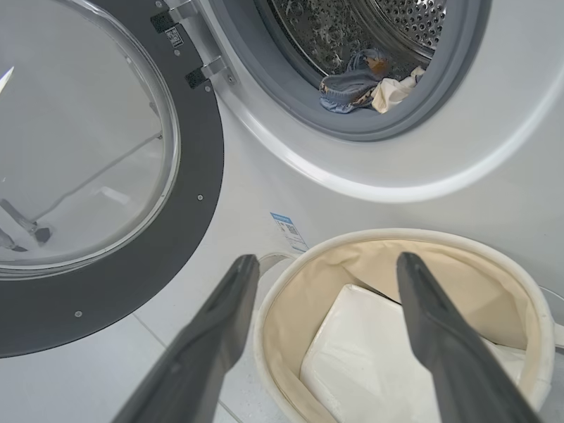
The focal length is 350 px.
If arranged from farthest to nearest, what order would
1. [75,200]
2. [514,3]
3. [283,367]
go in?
[75,200]
[283,367]
[514,3]

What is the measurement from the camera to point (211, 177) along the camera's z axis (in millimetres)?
551

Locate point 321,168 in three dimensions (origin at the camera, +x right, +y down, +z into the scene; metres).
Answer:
(0.060, -0.065, 0.522)

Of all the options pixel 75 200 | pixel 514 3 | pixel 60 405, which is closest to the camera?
pixel 514 3

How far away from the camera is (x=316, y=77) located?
0.496m

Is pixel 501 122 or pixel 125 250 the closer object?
pixel 501 122

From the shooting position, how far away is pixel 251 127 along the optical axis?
1.847 feet

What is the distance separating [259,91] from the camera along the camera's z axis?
0.515m

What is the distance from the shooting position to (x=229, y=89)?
55.0 cm

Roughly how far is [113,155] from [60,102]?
0.266 feet

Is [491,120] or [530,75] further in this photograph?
[491,120]

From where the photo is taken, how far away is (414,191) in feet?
1.342

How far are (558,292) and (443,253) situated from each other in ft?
0.411

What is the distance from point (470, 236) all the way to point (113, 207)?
0.456 meters

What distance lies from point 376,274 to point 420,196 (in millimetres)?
134

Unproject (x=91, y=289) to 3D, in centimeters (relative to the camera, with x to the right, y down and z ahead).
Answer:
(-24.9, 10.3, 48.7)

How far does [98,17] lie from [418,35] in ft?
1.698

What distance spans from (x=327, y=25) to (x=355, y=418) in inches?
21.39

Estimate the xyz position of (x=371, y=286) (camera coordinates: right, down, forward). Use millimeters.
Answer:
(126, 106, 478)

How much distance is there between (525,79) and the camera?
0.804ft

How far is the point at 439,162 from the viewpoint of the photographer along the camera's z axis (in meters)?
0.361

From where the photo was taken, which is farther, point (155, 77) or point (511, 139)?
point (155, 77)

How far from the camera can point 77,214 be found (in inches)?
18.79
